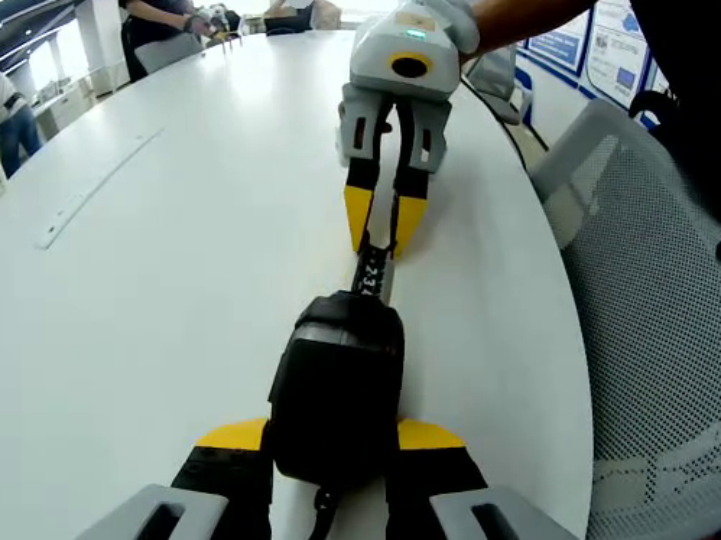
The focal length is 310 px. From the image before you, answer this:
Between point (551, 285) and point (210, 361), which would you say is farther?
point (551, 285)

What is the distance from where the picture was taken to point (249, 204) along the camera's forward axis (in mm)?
278

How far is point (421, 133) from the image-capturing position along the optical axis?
21.6cm

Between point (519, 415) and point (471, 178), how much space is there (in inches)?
10.47

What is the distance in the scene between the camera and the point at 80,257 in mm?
222

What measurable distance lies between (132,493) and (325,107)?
21.17 inches

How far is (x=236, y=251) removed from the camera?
0.782 feet

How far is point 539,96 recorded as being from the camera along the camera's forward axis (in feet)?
7.136

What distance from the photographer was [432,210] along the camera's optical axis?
0.289m

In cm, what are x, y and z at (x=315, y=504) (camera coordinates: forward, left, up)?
(12.4, 2.1, -12.2)

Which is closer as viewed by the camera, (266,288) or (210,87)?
(266,288)

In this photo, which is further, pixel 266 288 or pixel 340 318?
pixel 266 288

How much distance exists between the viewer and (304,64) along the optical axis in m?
0.685

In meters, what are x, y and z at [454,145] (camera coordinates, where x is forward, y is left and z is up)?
(0.390, -0.134, 0.175)

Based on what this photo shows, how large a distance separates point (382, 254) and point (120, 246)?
255mm

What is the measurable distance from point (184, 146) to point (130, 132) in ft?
0.703

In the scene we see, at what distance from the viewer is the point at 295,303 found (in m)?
0.211

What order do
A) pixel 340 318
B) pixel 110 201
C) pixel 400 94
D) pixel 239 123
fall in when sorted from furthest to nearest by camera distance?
pixel 239 123 > pixel 110 201 > pixel 400 94 > pixel 340 318

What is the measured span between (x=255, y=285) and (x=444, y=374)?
14.9cm

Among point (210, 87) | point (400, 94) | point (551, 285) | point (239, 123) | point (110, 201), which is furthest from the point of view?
point (210, 87)

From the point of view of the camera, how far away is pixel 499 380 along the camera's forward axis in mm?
184

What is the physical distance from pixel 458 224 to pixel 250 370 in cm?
22.0

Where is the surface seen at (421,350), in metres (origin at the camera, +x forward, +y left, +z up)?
(0.196, -0.041, -0.053)
